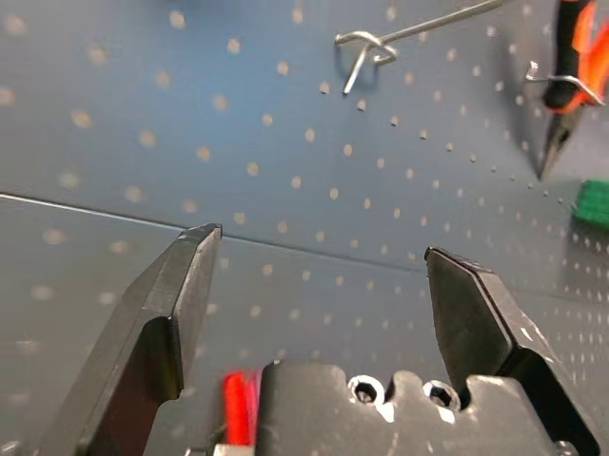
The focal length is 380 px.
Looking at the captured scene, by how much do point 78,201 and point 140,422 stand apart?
0.358 feet

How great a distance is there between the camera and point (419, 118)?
220mm

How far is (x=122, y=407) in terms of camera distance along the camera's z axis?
0.071 m

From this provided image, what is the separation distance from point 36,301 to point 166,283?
0.103 m

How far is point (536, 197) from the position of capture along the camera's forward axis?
28.8cm

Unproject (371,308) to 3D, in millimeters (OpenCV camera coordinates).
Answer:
(43, 49, 238)

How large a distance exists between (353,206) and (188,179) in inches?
3.61

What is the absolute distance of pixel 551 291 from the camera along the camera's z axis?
32.4cm

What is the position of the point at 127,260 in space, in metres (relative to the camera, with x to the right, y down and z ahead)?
(-0.079, 0.014, 0.169)

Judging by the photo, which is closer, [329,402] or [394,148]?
[329,402]

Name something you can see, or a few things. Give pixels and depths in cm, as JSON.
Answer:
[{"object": "empty metal hook", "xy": [365, 48], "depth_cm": 19.1}]

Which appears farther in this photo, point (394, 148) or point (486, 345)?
point (394, 148)

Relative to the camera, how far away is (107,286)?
0.168 meters

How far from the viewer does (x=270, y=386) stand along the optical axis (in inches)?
2.41

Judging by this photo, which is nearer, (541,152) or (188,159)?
(188,159)

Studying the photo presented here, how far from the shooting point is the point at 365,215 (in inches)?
8.63

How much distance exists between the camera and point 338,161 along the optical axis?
0.202m
